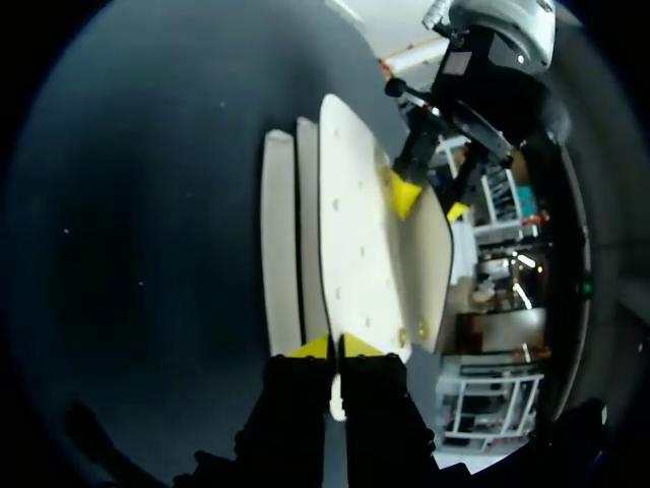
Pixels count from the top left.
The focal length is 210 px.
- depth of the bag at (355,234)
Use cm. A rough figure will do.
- 14 cm
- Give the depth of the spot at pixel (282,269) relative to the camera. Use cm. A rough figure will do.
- 14 cm
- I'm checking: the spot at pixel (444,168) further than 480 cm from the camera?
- no
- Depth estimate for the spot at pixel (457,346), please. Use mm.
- 3724 mm
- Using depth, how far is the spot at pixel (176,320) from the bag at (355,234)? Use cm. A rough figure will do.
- 12 cm
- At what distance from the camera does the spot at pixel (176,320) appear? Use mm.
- 87 mm
